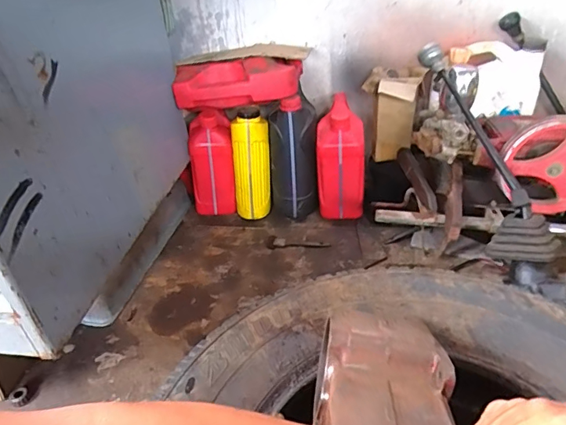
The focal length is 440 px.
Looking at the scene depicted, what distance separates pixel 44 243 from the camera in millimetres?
617

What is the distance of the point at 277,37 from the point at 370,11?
227mm

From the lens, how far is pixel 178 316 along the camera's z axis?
0.921 meters

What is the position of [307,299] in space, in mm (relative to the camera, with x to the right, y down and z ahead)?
(37, 134, 684)

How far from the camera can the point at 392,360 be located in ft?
1.592

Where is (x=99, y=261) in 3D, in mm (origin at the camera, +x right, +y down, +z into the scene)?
(-300, 80, 715)

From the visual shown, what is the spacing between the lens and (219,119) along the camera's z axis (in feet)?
3.507

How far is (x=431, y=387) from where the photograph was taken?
465mm

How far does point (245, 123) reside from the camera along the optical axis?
104.0 centimetres

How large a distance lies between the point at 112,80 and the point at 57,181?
28.8cm

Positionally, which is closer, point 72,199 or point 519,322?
point 519,322

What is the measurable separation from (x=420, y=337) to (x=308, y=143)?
25.73 inches

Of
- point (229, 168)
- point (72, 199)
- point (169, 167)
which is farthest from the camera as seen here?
point (229, 168)

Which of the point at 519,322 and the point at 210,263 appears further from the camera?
the point at 210,263

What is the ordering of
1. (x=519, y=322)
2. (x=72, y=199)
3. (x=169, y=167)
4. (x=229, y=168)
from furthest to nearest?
(x=229, y=168) > (x=169, y=167) > (x=72, y=199) > (x=519, y=322)

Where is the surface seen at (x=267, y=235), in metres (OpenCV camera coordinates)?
(-0.040, 0.058, 1.125)

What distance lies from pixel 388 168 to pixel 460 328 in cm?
88.8

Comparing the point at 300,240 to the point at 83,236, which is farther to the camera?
the point at 300,240

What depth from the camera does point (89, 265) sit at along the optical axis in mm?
707

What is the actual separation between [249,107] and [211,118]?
0.099m

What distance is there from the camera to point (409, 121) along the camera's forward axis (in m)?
1.076

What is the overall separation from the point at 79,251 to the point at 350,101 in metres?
0.757

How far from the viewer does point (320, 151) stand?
1.064 meters
